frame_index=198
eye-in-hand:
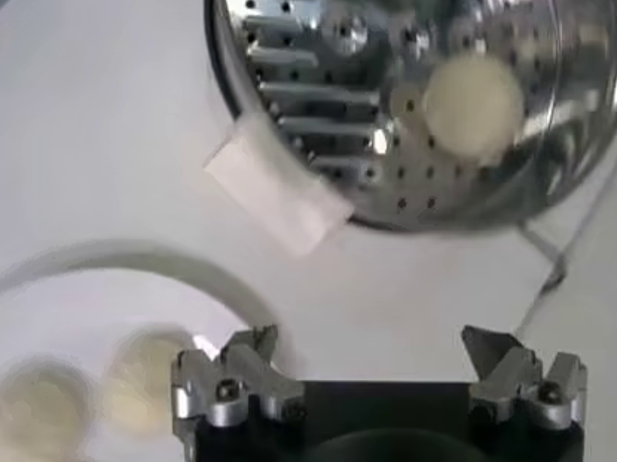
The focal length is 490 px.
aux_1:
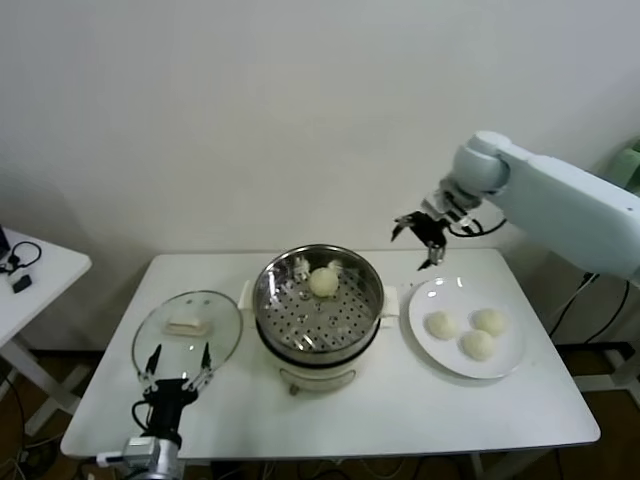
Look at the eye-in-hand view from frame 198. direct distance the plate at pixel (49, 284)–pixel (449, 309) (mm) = 382
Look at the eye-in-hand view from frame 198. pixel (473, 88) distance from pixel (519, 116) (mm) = 43
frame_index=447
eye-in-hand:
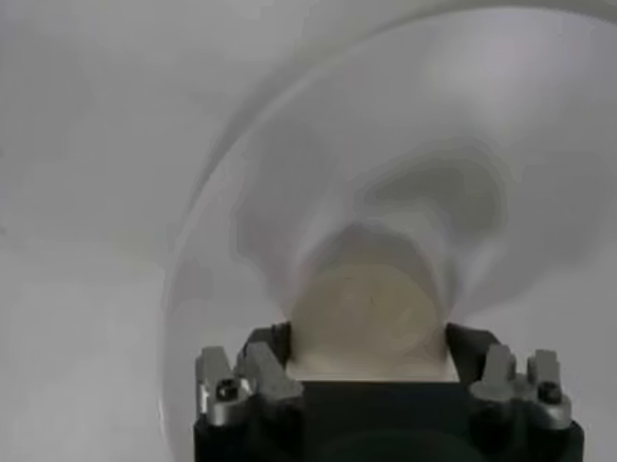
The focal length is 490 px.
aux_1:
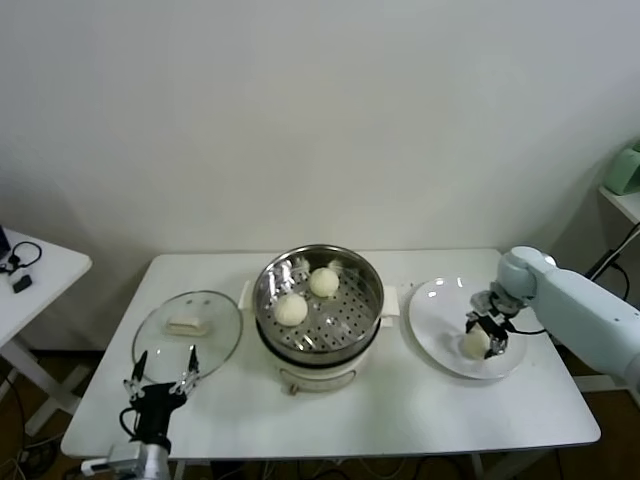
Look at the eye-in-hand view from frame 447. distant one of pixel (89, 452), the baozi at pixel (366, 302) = pixel (89, 452)
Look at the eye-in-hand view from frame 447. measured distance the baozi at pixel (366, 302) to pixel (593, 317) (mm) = 117
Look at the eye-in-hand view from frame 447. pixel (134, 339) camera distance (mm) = 251
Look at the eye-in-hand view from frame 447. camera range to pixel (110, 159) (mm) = 245
